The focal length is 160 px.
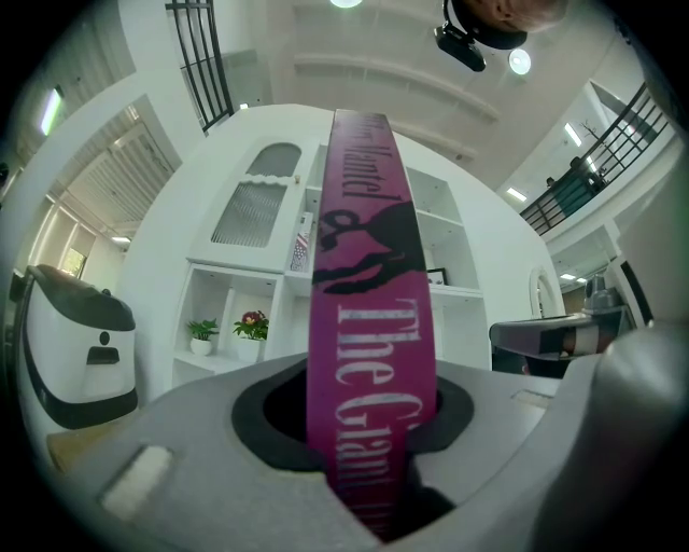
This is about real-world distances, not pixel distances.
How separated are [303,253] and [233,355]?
39.5 cm

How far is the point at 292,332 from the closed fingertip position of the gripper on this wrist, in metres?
0.56

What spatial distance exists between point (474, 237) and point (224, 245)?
1.38 metres

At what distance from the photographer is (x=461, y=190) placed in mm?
1164

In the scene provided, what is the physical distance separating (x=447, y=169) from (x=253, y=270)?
1.80 meters

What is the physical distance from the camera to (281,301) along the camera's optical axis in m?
0.39

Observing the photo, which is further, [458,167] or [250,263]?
[458,167]

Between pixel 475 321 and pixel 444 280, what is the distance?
229 mm

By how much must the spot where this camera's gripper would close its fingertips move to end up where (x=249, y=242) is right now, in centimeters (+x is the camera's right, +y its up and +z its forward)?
(-27.2, 14.0, 29.4)

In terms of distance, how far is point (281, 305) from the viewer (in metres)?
0.40

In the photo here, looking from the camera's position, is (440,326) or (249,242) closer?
(249,242)

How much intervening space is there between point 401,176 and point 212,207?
1.931 feet

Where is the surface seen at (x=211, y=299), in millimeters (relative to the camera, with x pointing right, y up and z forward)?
(-445, -85, 447)

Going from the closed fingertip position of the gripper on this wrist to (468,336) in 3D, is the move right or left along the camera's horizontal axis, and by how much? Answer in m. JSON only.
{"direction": "right", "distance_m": 0.486}

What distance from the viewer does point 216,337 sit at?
416mm

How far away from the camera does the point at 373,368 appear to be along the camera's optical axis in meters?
0.06

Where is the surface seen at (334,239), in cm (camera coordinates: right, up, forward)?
(-0.5, 1.5, 7.2)

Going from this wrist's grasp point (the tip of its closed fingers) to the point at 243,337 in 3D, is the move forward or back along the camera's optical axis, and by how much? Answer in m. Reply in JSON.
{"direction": "forward", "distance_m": 0.304}

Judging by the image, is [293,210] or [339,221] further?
[293,210]

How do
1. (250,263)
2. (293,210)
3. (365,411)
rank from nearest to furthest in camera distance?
(365,411), (250,263), (293,210)

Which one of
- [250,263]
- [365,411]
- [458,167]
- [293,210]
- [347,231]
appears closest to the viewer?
[365,411]

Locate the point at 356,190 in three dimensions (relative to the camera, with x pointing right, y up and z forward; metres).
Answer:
(0.006, 0.043, 0.079)

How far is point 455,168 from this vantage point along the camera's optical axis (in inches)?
52.06

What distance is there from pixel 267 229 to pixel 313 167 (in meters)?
0.38

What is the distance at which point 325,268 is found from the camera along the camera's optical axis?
68mm

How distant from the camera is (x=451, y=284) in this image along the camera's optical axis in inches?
26.06

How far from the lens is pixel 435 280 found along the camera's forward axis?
706mm
